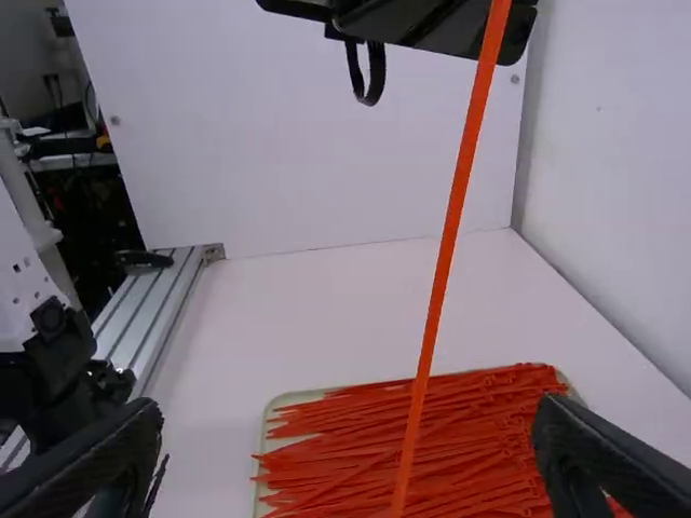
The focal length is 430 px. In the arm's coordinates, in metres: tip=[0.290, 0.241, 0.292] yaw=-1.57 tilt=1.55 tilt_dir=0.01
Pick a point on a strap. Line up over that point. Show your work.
Strap: at (378, 54)
Spot straight below the gripper: below the image
Gap right in the image ≈ 0.018 m
Gap up in the image ≈ 0.158 m
Image right, in the arm's axes = (cos(yaw), sin(yaw)) = (cos(-1.57), sin(-1.57)) = (0.001, -1.000)
Image up, in the arm's axes = (-sin(yaw), cos(yaw)) = (1.000, 0.001)
Move = gap right × image right + gap up × image up = 0.018 × (0.001, -1.000) + 0.158 × (1.000, 0.001) = (0.158, -0.018) m
Target = tip + move = (0.290, 0.241) + (0.158, -0.018) = (0.448, 0.223) m
Distance to move = √(0.158² + (-0.018)²) = 0.159 m
Lined up to begin with (within 0.02 m)? 0.159 ≥ 0.02, so no
